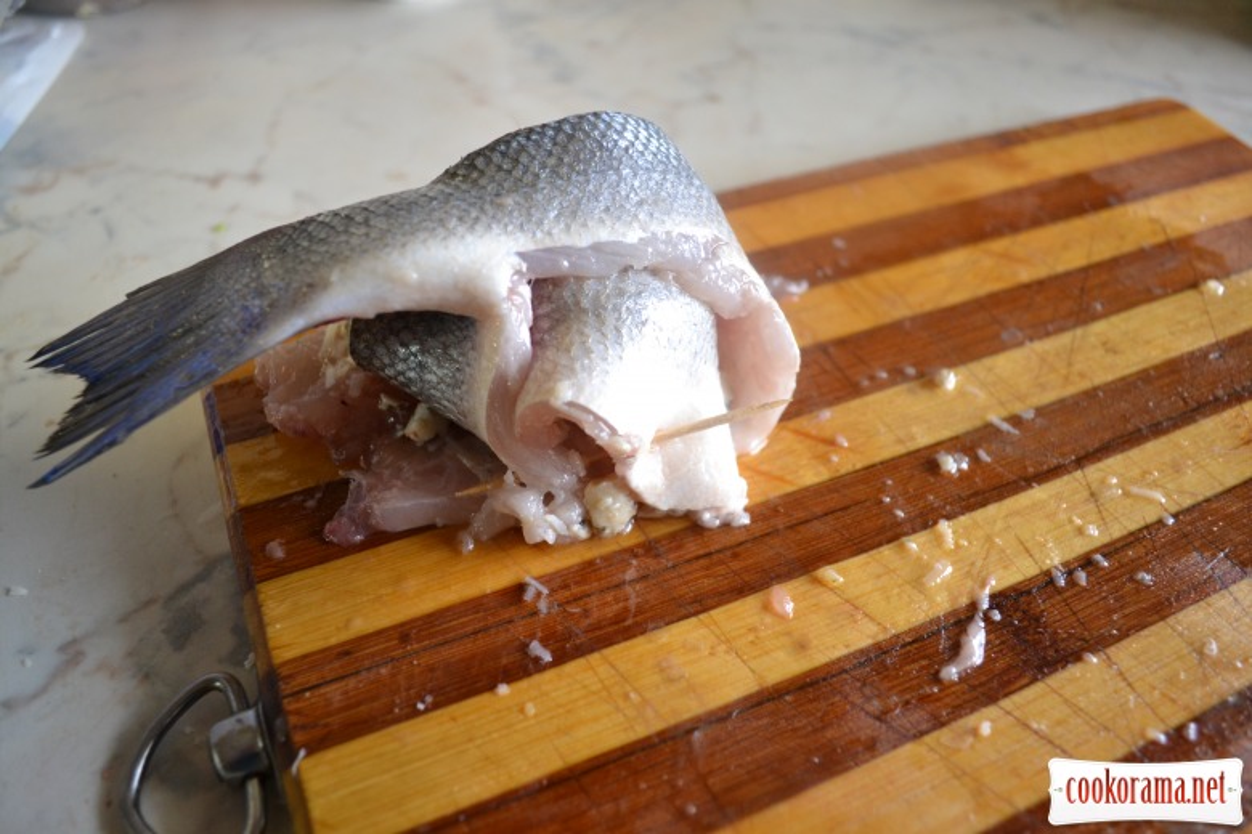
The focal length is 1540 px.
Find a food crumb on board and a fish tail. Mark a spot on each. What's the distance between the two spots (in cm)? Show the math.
Food crumb on board: at (971, 640), depth ≈ 31.2 cm
Fish tail: at (156, 352), depth ≈ 28.9 cm
Difference in the image plane ≈ 16.8 cm
Depth difference = 31.2 − 28.9 = 2.3 cm
Total distance = √(difference in the image plane² + depth difference²) = √(16.8² + 2.3²) = 17.0 cm
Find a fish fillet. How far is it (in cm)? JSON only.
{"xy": [495, 324], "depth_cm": 31.4}
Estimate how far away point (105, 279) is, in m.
0.429
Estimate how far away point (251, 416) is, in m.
0.352
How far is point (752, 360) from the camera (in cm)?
34.8
